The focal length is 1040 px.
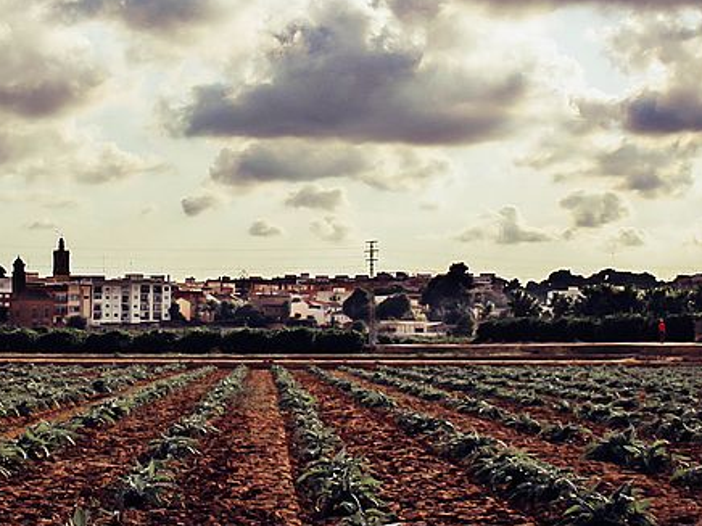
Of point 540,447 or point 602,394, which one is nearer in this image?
point 540,447

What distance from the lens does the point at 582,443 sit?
1000 inches

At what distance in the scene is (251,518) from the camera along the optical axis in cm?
1524

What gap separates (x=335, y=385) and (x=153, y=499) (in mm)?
30974

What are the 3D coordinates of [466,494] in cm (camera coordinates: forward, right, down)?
(1769, 185, 378)

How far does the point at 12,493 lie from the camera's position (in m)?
17.1

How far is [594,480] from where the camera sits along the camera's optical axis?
61.9ft

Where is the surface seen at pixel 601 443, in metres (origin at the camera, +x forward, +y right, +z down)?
(23.01, 5.23, 3.78)

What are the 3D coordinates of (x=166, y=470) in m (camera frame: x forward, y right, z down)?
(18.60, -3.29, 3.69)

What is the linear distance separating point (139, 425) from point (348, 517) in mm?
15289

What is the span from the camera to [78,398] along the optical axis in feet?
132

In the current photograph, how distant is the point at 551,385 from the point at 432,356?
34060mm

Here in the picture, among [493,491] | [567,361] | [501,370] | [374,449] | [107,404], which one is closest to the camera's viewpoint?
[493,491]

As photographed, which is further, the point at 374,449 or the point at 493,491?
the point at 374,449

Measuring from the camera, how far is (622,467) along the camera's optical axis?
71.2ft

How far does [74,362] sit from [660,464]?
52610mm

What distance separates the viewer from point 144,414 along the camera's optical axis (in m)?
31.8

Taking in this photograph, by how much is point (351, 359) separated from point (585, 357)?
18.5 meters

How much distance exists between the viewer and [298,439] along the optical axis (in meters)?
24.5

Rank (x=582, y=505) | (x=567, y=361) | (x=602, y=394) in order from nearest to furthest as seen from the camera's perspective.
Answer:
(x=582, y=505) < (x=602, y=394) < (x=567, y=361)

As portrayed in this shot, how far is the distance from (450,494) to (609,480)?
146 inches

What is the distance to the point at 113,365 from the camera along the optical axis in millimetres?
62862

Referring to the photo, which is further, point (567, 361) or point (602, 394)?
point (567, 361)
